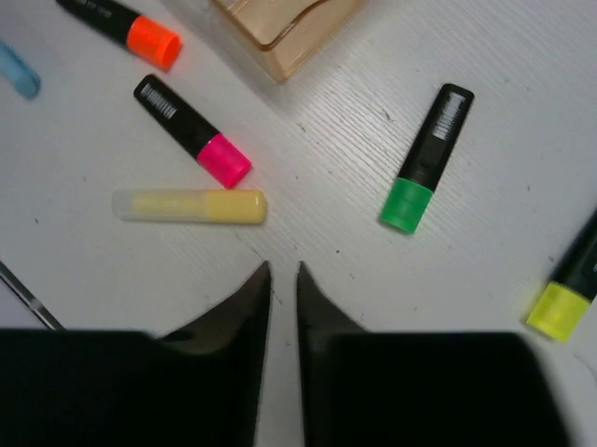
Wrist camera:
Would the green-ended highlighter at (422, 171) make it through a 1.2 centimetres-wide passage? No.
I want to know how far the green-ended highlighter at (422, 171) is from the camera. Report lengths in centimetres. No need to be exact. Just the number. 25
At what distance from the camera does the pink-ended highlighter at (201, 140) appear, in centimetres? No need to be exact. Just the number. 26
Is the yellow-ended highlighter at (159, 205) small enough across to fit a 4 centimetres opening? Yes.
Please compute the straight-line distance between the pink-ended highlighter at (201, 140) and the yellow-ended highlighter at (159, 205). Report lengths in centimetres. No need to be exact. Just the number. 6
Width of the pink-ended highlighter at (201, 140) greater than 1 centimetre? Yes.
